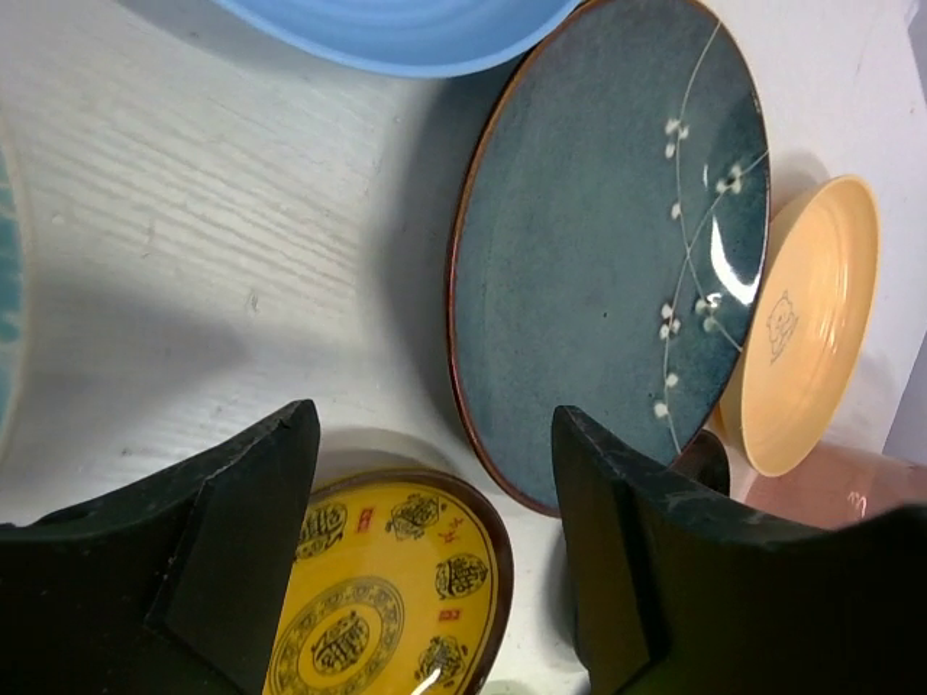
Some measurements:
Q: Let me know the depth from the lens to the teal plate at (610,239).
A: approx. 10.0 inches
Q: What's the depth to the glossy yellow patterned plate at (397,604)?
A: approx. 8.8 inches
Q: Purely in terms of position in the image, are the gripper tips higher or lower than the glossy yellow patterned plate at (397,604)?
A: higher
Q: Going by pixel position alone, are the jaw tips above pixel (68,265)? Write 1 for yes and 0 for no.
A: 0
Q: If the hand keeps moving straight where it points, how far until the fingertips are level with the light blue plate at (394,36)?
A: approx. 3.4 inches
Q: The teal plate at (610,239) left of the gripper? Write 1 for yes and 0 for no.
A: 0
